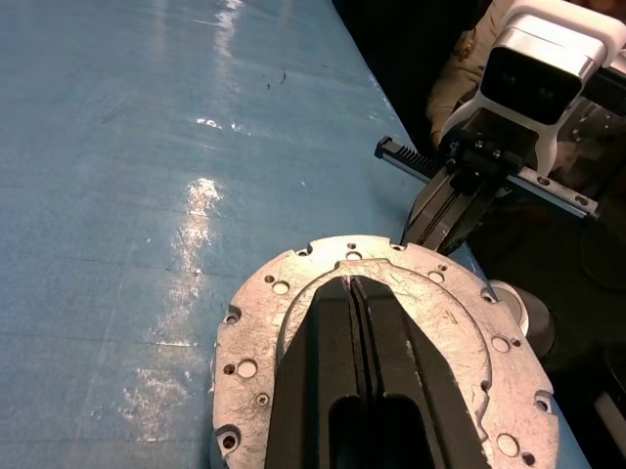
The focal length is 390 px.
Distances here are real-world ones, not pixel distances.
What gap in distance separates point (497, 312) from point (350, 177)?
0.553 ft

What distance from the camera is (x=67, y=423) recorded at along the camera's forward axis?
0.398ft

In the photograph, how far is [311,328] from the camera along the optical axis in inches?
3.05

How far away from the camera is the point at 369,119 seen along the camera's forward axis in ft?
1.12

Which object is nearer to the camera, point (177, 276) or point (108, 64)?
point (177, 276)

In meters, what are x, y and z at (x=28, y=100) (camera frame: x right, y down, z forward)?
(-0.167, -0.080, 0.223)

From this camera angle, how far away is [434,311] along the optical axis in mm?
111

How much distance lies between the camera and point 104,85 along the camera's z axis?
0.25 metres

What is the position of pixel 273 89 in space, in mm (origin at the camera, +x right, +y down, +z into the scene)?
(-34, -122, 321)

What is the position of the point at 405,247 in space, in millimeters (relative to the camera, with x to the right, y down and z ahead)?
(30, 4, 129)

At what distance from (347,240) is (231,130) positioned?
16.6 cm

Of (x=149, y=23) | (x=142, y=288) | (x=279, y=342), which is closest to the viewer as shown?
(x=279, y=342)

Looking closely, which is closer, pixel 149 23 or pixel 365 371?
pixel 365 371

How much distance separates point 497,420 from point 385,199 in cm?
18.2

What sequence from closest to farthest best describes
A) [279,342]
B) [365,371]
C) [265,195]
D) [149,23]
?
[365,371] < [279,342] < [265,195] < [149,23]

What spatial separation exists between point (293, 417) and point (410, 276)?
6.8cm

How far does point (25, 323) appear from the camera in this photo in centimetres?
13.6

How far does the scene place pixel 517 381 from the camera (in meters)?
0.10

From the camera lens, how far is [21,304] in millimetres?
140

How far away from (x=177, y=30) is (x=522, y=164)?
311 millimetres

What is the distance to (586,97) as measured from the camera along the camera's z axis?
18.0 centimetres

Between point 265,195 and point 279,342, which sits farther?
point 265,195

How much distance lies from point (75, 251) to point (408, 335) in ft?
0.50
